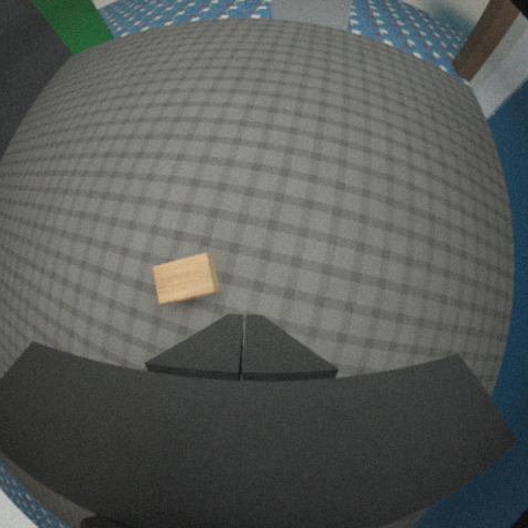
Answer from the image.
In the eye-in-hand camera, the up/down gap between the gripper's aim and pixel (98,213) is 3.3 cm up.
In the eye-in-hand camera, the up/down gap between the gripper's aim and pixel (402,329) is 5.6 cm down.
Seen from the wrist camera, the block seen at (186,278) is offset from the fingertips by 4.8 cm left.
